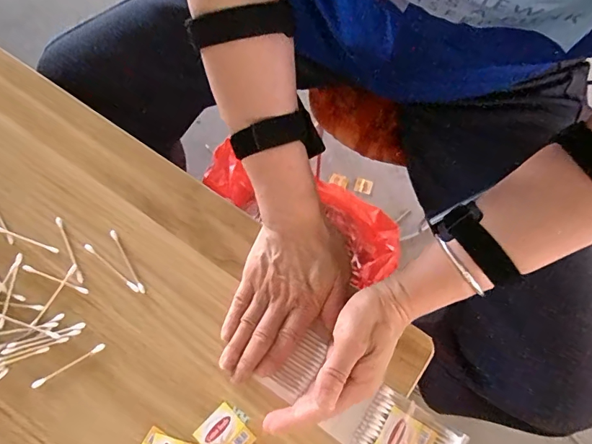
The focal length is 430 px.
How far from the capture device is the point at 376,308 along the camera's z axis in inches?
13.46

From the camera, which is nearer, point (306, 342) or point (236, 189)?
point (306, 342)

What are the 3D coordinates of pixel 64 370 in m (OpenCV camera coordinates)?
(-0.226, 0.146, 0.417)

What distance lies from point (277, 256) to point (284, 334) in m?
0.072

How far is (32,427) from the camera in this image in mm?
405

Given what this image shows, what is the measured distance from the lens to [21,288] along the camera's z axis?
437 mm

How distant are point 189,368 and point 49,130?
1.047 feet

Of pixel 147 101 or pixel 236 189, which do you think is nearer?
pixel 147 101

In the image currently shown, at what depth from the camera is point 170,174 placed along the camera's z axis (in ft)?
1.529

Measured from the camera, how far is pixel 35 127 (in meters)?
0.498

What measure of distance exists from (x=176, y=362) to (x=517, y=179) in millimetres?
343

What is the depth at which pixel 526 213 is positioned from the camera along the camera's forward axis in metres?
0.314

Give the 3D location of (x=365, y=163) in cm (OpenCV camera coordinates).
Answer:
(17.5, -14.7, 107.1)

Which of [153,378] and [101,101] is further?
[101,101]

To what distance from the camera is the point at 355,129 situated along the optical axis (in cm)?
55.9

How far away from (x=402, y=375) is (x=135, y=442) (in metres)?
0.260

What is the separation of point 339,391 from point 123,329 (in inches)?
8.97

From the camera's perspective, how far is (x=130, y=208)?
462 mm

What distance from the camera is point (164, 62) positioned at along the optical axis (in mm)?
583

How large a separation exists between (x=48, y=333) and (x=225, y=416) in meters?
0.196

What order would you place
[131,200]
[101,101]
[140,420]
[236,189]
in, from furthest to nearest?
1. [236,189]
2. [101,101]
3. [131,200]
4. [140,420]

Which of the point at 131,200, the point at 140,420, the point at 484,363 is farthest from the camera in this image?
the point at 484,363

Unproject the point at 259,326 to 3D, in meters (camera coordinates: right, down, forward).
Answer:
(-0.034, 0.098, 0.400)
